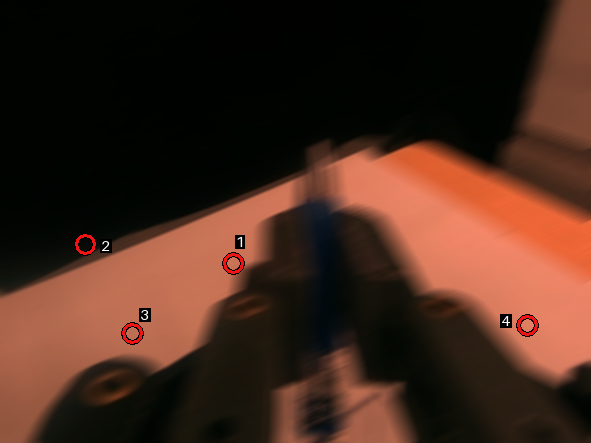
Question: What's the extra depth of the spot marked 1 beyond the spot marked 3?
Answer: Depth difference is 5.3 cm.

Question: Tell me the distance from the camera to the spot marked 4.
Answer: Roughly 29.2 cm.

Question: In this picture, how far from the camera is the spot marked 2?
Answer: I'd estimate 76.4 cm.

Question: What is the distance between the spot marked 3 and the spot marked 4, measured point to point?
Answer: About 29.9 cm.

